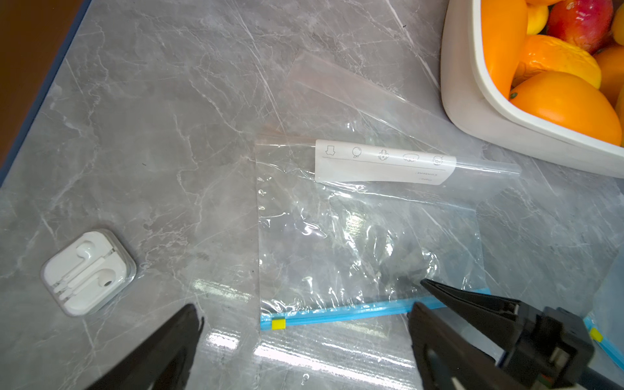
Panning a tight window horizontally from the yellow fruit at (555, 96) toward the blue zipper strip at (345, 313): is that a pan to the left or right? left
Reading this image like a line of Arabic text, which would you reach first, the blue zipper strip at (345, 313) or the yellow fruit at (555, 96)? the yellow fruit
